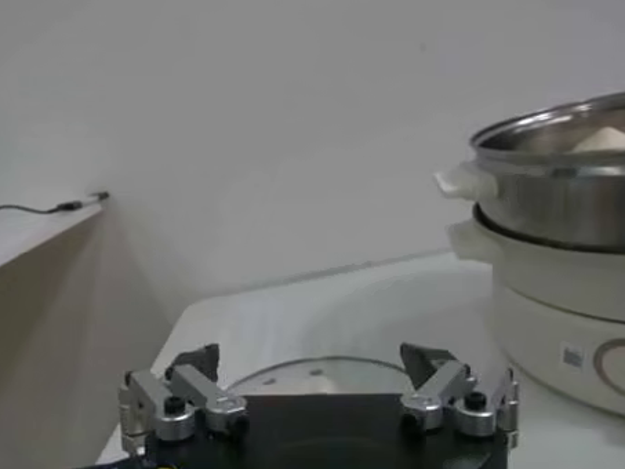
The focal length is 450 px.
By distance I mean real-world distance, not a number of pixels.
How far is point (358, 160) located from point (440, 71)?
17.6 cm

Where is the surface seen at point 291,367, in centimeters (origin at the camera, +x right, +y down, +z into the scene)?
(-2.5, 15.4, 52.1)

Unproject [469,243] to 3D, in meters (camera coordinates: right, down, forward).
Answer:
(0.144, 0.008, 0.426)

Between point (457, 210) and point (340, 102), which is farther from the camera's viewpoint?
point (457, 210)

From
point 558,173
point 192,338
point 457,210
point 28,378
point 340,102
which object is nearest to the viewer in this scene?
point 558,173

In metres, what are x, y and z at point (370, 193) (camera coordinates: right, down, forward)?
(0.092, -0.065, 0.738)

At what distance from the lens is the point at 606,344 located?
0.345 meters

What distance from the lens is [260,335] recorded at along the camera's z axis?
2.013 ft

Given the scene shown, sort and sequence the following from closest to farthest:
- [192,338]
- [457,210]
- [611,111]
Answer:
[611,111], [192,338], [457,210]

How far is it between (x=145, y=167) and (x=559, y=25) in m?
0.652

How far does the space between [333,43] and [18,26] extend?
0.469 meters

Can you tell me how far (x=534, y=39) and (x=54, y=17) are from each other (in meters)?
0.703

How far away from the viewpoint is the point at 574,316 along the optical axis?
1.179ft

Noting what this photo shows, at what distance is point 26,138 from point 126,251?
236mm

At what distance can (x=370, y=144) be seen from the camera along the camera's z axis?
715 millimetres

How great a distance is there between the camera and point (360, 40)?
0.671 m

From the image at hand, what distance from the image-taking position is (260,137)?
0.708 metres

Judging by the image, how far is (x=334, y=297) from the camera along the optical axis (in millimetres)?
684

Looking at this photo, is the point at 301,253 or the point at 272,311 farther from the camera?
the point at 301,253

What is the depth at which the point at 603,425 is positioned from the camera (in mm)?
366

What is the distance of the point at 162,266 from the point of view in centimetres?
76.6

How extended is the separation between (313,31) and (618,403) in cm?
57.6

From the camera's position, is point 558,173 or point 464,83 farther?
point 464,83
